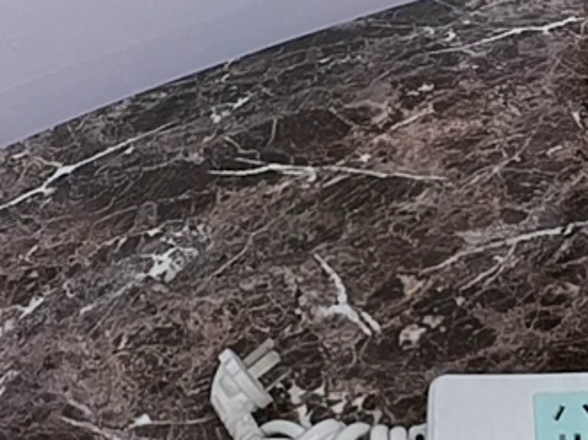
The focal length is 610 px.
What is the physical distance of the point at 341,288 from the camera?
34.1 cm

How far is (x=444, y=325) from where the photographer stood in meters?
0.310

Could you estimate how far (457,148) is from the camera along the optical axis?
42.5 cm

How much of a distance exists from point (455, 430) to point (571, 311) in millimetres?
112

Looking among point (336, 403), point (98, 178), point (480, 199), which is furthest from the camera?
point (98, 178)

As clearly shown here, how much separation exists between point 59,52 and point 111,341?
323 millimetres

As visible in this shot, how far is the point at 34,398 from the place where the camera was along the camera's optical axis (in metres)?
0.310

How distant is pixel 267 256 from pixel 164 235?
76 mm

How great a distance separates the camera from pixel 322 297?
33.9cm

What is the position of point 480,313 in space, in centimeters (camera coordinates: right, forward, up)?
(9.8, 31.1, -5.0)

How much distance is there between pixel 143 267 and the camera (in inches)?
14.91

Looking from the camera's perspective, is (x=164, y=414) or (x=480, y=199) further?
(x=480, y=199)

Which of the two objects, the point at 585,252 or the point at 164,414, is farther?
the point at 585,252

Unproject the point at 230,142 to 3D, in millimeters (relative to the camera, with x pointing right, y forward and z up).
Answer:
(-50, 473, 60)

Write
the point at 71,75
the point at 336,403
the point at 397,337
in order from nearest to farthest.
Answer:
1. the point at 336,403
2. the point at 397,337
3. the point at 71,75

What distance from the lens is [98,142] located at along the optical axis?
50.6 centimetres

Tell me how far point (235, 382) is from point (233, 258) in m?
0.114

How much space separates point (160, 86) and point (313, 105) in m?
0.165

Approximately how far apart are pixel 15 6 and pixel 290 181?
1.012 feet

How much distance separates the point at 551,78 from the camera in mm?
479

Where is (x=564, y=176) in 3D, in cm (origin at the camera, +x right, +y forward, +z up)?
(18.2, 38.3, 2.8)

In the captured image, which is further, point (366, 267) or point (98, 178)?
point (98, 178)

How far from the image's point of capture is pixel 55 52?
0.533 m
